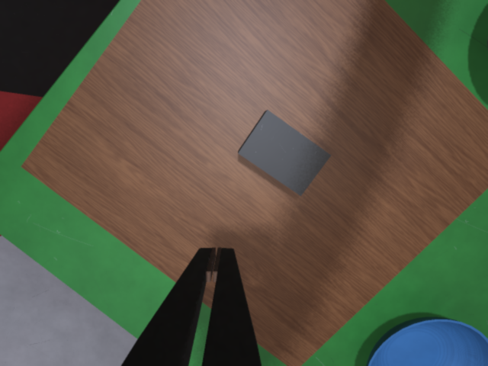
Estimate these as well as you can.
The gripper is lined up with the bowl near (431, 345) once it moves 281 mm to the right and 248 mm down.
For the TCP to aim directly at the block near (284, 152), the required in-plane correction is 59 mm to the right and 28 mm up.
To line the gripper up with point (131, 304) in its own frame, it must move 183 mm down.
